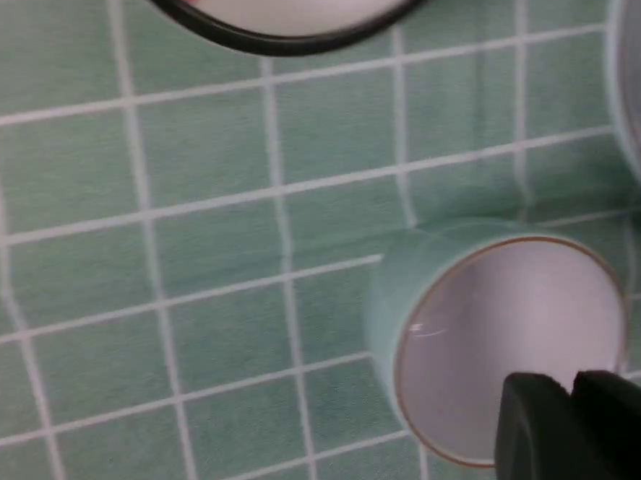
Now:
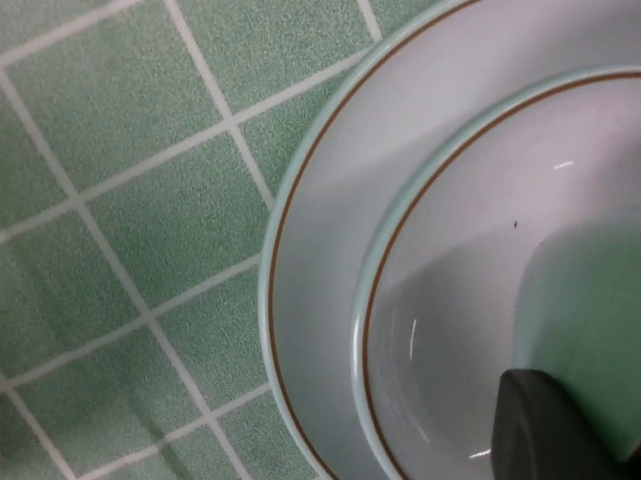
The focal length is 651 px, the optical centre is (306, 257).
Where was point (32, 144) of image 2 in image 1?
out of view
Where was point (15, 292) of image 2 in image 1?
out of view
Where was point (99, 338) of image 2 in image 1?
out of view
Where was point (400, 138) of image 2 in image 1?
out of view
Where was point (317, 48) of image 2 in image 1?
out of view
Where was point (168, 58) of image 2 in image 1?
out of view
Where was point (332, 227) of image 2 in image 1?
out of view
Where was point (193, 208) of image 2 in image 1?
out of view
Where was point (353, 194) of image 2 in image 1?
out of view
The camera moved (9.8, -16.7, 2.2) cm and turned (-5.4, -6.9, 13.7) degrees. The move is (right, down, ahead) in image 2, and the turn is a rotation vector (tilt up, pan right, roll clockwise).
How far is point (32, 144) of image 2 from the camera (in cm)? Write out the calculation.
Match in image 1: out of view, so can't triangulate
Depth by eye ≈ 17.5 cm
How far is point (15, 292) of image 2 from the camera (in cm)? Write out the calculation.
Match in image 1: out of view, so can't triangulate
Depth by eye ≈ 18.5 cm
